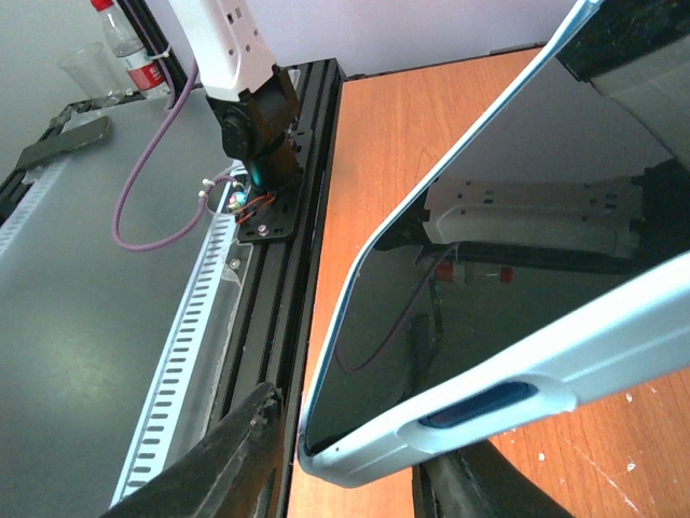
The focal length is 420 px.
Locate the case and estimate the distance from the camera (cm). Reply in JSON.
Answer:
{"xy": [507, 405], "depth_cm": 5.2}

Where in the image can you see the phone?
(507, 271)

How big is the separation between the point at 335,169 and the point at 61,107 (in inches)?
27.76

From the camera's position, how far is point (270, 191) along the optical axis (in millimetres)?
516

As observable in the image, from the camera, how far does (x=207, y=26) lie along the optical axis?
0.356m

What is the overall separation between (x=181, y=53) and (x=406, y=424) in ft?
2.738

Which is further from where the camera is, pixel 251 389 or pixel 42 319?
pixel 42 319

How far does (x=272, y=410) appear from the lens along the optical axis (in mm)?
85

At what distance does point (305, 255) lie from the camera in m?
0.468

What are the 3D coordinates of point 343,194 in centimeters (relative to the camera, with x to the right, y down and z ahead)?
(-0.2, -7.5, 51.2)

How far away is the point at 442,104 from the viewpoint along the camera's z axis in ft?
1.890

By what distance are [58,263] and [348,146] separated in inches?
16.43

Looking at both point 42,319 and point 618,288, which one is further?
point 42,319

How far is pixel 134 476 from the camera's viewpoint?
356 millimetres

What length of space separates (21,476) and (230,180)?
0.385 metres

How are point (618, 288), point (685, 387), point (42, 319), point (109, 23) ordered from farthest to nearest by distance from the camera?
point (109, 23) > point (42, 319) > point (685, 387) > point (618, 288)

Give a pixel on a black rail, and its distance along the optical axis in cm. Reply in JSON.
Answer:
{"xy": [286, 271], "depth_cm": 46.4}

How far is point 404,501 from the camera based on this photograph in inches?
11.86

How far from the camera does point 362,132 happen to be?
58.0 centimetres

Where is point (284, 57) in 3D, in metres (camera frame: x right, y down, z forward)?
(-0.105, -0.347, 0.731)
